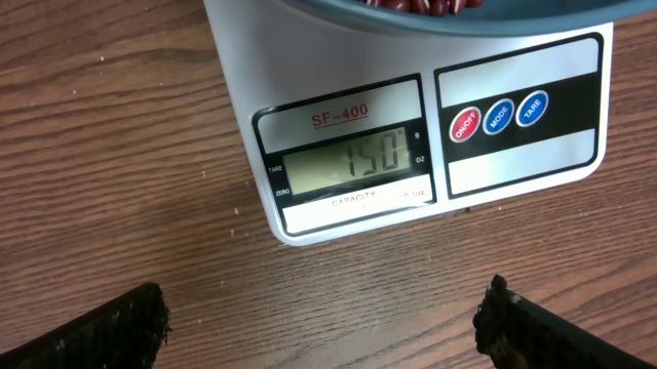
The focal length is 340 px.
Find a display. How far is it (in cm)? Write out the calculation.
Position in the image: (368, 157)
Edge pixels: (288, 176), (406, 147)
Span in the image = sqrt((406 - 288)^2 + (176 - 147)^2) = 122 px
Actual span ≈ 5.1 cm
Depth = focal length * actual span / span in the image = 340 * 5.1 / 122 = 14.2 cm
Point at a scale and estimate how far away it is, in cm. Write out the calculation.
Position in the image: (404, 128)
Edge pixels: (237, 120), (605, 143)
Span in the image = sqrt((605 - 237)^2 + (143 - 120)^2) = 369 px
Actual span ≈ 15.7 cm
Depth = focal length * actual span / span in the image = 340 * 15.7 / 369 = 14.5 cm
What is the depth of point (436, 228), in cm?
16.6
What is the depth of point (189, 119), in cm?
15.0
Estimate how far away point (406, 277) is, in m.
0.171
